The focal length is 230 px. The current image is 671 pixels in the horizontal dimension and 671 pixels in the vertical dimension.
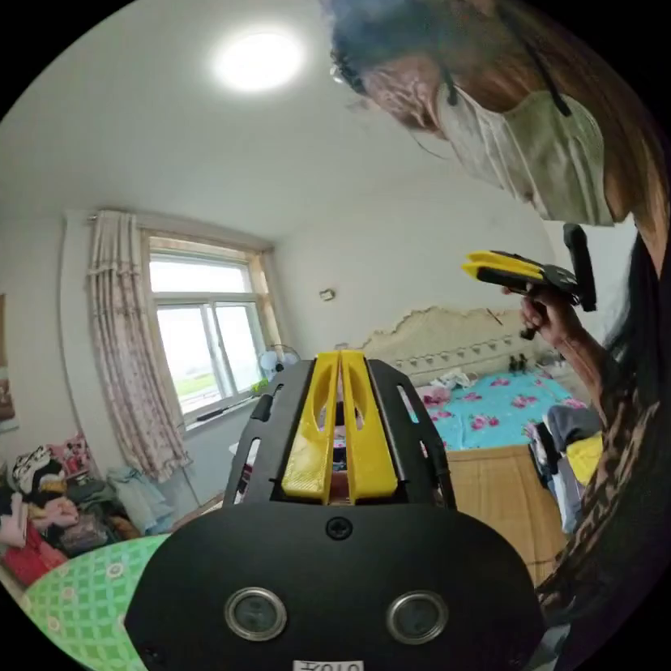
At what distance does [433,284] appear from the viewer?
281.9cm

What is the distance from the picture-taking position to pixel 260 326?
3.572 meters

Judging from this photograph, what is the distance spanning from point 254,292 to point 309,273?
98.1 centimetres

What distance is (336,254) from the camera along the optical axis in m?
3.322

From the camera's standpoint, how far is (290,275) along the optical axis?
3685 mm

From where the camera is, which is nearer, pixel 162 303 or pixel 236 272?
pixel 162 303

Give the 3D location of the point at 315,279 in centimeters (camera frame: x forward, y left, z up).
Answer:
(349.7, 30.6, 87.7)

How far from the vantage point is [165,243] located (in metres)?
2.286

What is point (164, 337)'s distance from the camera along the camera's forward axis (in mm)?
2265

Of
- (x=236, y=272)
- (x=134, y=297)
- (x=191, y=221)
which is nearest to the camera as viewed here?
(x=134, y=297)

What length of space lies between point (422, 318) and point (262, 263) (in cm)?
269.7

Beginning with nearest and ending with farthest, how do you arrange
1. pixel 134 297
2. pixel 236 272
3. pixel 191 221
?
pixel 134 297, pixel 191 221, pixel 236 272

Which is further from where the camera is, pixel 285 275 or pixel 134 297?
pixel 285 275

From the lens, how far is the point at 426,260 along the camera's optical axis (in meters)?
2.821

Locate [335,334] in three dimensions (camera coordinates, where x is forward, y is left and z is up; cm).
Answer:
(344.0, 0.6, 1.8)

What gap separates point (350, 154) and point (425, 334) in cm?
240.4

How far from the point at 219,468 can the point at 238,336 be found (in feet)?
6.191

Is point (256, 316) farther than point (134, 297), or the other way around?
point (256, 316)

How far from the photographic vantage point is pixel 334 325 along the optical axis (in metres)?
3.437

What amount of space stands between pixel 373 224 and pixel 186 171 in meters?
2.443

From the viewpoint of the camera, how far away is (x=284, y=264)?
371.6 cm

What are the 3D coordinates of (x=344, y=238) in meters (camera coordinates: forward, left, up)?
(3.248, -0.143, 1.443)

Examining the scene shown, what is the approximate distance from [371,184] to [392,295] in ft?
5.270
